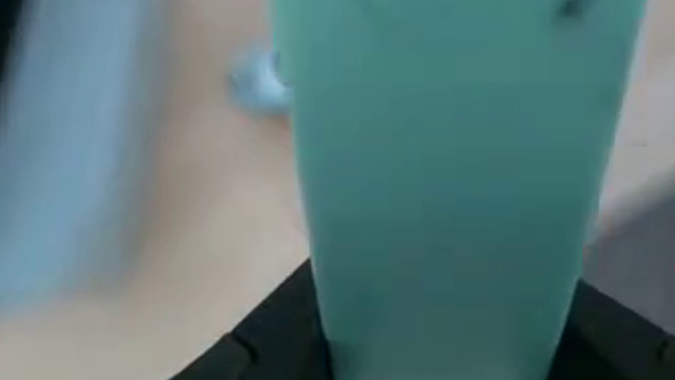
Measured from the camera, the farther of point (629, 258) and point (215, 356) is point (629, 258).
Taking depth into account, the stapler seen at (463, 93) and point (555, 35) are 1 cm apart.
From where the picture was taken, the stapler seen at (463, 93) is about 6 cm away.
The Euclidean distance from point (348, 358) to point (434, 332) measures 1 cm.
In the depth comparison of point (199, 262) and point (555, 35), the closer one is point (555, 35).
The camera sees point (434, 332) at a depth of 8 cm.
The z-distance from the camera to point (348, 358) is 8 cm.
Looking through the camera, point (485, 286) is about 7 cm away.
